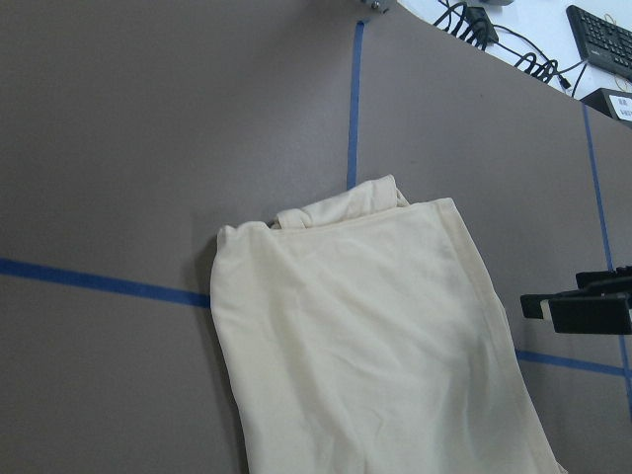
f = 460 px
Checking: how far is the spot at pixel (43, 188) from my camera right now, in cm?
30.9 cm
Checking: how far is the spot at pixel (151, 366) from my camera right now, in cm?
30.6 cm
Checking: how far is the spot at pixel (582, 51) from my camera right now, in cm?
96.3 cm
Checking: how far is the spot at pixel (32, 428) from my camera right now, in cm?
26.6 cm
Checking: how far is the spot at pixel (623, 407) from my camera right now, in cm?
52.0 cm
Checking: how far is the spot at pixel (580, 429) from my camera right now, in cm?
47.7 cm
